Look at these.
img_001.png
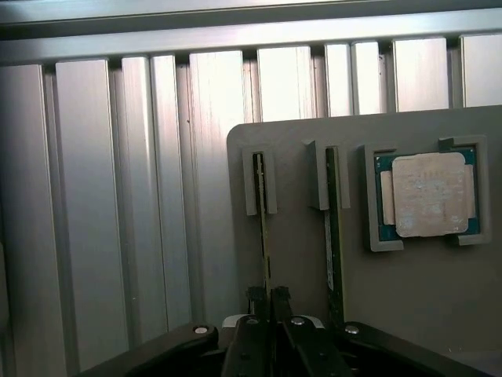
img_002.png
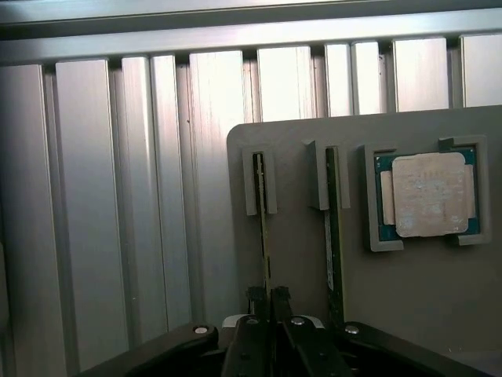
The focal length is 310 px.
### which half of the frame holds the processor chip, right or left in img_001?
Right

